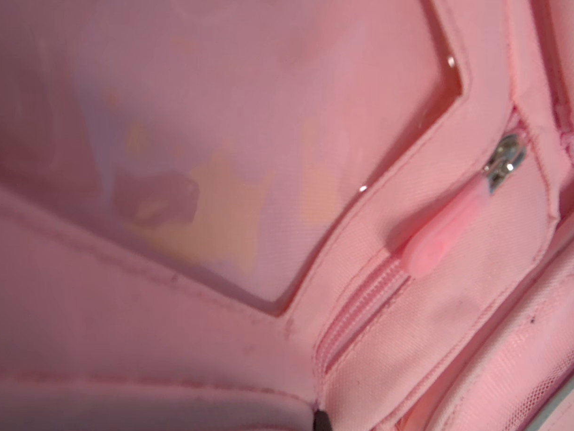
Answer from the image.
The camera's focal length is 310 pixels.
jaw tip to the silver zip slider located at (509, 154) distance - 9 cm
